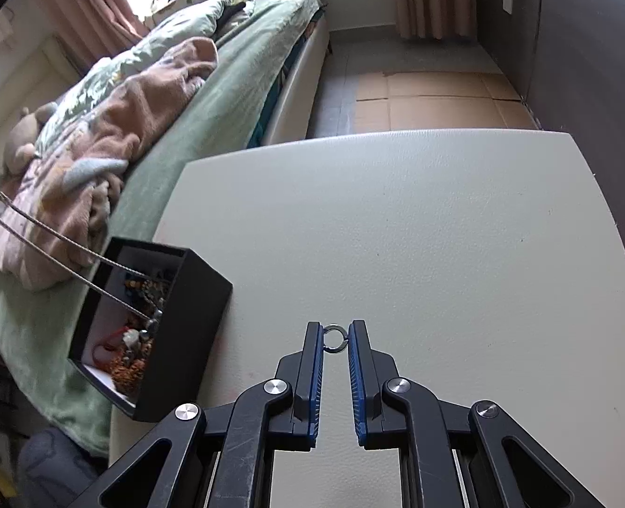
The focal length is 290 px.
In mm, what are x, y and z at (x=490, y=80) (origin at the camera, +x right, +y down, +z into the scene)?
(736, -743, 889)

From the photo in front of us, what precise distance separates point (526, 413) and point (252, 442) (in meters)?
0.158

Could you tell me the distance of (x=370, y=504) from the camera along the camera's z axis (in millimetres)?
118

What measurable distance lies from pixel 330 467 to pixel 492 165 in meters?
0.253

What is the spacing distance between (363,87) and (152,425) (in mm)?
1251

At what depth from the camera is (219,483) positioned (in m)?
0.044

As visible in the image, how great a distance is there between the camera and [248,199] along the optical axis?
0.844 feet

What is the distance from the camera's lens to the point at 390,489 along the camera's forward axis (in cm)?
12.1

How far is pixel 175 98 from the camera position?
39.3cm

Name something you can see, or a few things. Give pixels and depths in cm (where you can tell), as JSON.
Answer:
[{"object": "white table", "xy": [422, 239], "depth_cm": 19.1}, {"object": "black box", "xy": [188, 323], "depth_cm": 17.2}, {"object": "small silver ring", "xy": [336, 339]}]

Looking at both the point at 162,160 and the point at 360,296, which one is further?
the point at 162,160

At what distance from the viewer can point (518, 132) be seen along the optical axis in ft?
0.677

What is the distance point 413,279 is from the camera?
0.180 metres

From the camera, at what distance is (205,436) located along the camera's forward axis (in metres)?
0.064

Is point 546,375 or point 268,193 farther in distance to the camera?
point 268,193

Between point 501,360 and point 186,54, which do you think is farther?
point 186,54

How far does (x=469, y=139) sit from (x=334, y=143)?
12.8 cm

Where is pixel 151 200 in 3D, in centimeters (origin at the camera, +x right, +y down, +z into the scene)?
(-19.9, -6.5, 31.1)
